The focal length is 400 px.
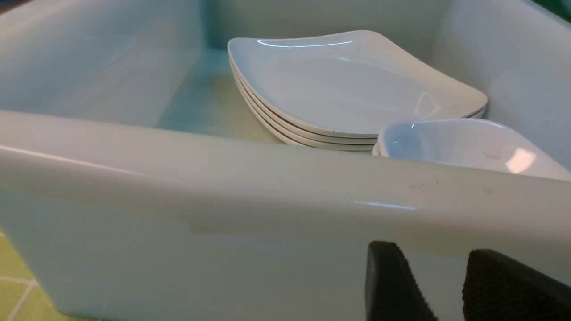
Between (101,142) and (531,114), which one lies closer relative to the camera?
(101,142)

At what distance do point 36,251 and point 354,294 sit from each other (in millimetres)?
149

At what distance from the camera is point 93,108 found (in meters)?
0.298

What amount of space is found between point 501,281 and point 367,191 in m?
0.046

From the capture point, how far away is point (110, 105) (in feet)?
1.060

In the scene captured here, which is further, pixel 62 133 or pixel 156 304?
pixel 156 304

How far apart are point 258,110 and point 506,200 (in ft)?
0.852

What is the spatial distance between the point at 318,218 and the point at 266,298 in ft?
0.239

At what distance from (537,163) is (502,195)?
0.147 meters

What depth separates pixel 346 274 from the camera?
164 mm

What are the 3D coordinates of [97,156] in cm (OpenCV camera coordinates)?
(-6.3, -0.3, 13.5)

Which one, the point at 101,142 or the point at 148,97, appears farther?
the point at 148,97

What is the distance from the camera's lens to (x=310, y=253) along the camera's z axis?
15.6cm

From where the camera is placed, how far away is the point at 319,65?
0.470 meters

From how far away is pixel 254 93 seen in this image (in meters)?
0.362

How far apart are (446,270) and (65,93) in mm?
249

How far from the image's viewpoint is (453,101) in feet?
1.352

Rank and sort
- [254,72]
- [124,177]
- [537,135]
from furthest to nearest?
[254,72]
[537,135]
[124,177]

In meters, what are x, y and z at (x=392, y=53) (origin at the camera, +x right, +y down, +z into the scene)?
(0.131, -0.139, 0.501)

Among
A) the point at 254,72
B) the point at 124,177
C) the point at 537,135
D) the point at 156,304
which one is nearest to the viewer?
the point at 124,177

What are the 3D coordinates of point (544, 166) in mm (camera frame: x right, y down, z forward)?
(158, 1, 249)

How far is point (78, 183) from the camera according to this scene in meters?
0.136

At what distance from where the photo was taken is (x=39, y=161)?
0.133 metres
